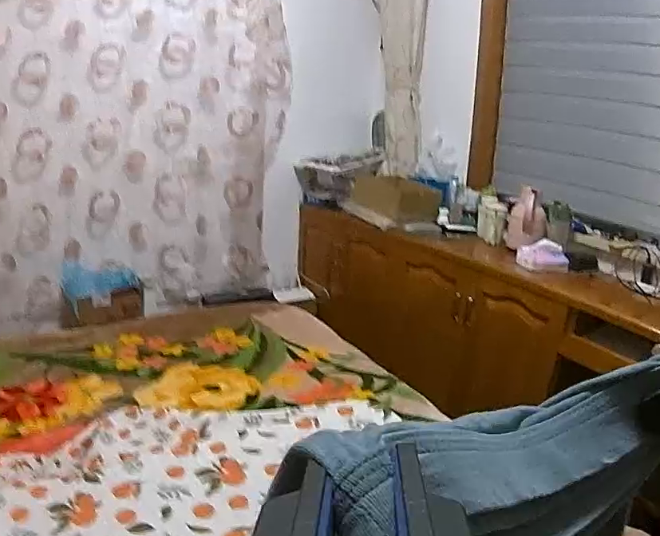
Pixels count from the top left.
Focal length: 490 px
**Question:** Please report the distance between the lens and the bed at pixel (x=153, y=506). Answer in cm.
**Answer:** 41 cm

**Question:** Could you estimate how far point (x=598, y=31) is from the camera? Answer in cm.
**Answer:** 151 cm

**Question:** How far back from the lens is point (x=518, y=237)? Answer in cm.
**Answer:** 170 cm

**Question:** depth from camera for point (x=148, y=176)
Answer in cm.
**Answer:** 199 cm

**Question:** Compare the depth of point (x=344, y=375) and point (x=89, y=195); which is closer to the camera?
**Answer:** point (x=344, y=375)

